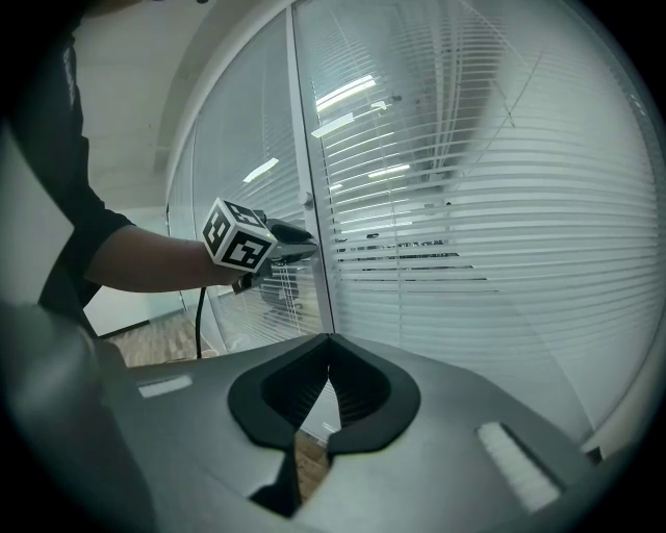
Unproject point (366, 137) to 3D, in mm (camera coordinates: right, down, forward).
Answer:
(61, -231, 245)

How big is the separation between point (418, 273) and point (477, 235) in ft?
0.393

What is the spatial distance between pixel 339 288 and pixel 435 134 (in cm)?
34.3

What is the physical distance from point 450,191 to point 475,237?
89 mm

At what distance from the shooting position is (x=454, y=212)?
0.721 feet

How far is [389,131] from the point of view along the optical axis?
0.227 m

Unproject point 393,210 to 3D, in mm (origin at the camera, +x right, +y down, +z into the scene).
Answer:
(109, -93, 268)

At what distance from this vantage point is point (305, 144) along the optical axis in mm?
302

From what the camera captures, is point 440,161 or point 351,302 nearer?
point 440,161

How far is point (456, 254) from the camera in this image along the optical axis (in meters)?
0.228

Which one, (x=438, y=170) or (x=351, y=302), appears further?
(x=351, y=302)

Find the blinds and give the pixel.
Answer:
(500, 230)

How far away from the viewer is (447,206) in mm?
222

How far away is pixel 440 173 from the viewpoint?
0.214 m

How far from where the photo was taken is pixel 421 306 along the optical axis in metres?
0.261

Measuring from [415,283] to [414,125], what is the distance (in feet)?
0.939

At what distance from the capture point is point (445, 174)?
0.210 metres
